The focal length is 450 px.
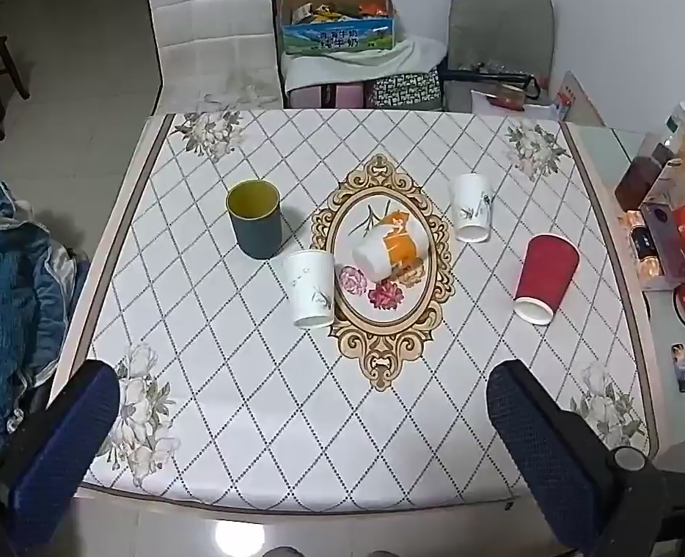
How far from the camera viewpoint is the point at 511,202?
74.0 centimetres

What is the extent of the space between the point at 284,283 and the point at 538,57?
1.311 m

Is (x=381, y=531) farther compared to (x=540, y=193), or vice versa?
(x=381, y=531)

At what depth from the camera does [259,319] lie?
61.1 centimetres

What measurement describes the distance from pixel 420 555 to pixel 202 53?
1648 millimetres

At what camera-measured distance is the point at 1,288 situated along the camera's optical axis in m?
0.834

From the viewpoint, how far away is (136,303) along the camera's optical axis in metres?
0.611

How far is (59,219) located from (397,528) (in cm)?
167.7

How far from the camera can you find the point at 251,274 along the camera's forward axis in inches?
25.46

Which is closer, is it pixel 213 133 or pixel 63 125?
pixel 213 133

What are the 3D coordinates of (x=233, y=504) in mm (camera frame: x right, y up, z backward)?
(-126, -280, -491)

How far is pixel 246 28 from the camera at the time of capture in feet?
4.071

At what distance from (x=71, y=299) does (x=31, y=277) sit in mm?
124

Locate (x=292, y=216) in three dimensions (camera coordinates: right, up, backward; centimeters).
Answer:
(-7.9, 9.8, -70.5)

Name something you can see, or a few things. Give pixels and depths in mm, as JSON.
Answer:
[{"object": "red paper cup", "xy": [545, 277], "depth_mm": 588}, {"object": "patterned table", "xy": [268, 423], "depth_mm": 538}, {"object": "white chair", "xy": [213, 34], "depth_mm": 1239}]

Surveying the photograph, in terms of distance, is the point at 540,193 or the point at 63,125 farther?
the point at 63,125

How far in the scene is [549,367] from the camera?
587 mm

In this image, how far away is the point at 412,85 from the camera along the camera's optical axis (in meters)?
1.312
